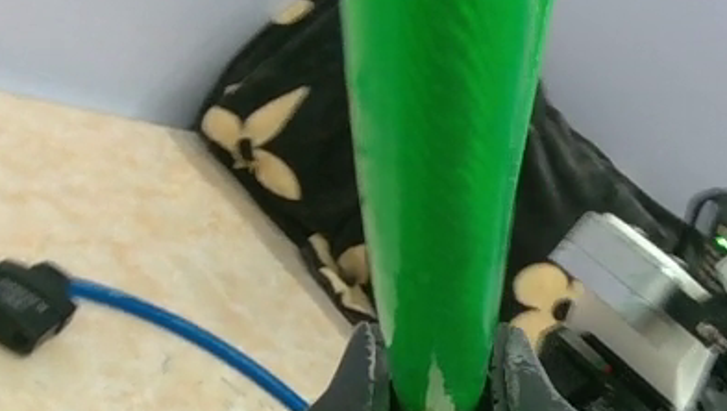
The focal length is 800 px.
How far does the camera sit from the spot at (657,86)? Roughly is fine.
89 centimetres.
How far does the camera sit from the spot at (674,317)? Roughly is fine.
26 centimetres.
How far does the camera sit from the spot at (322,210)? Roughly is fine.
85 centimetres.
How far does the camera sit from the spot at (332,280)? Roughly is fine.
84 centimetres.
How far does the camera sit from the spot at (254,76)? Roughly is fine.
93 centimetres.
How far does the camera sit from the spot at (228,310)? Roughly is fine.
71 centimetres.
How far from the spot at (228,310) is the spot at (674,317)? Roughly is fine.
50 centimetres.
